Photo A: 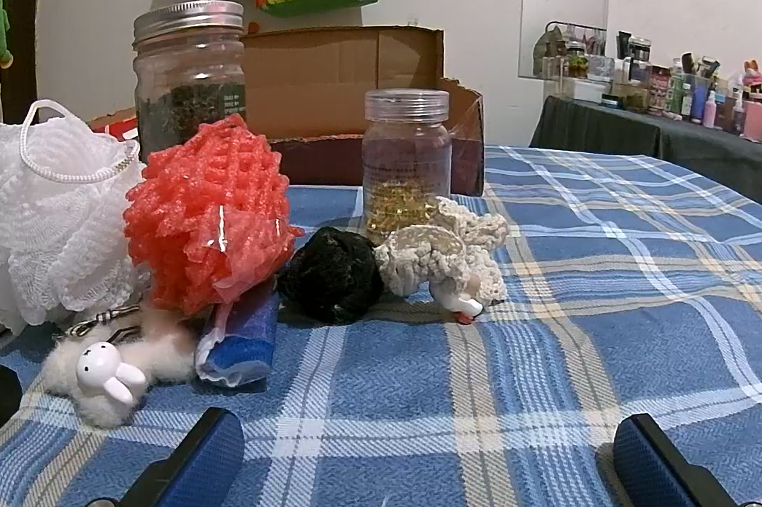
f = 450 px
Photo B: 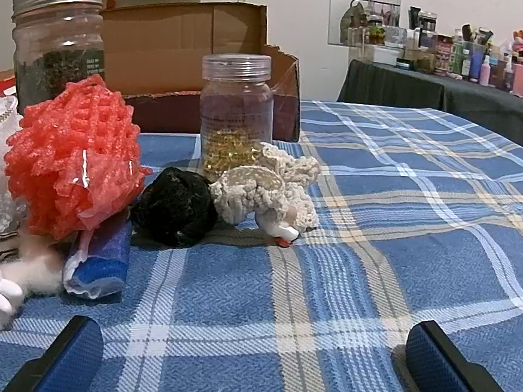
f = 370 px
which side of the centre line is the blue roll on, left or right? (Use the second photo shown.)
Left.

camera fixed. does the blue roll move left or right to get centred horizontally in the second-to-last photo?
Right.

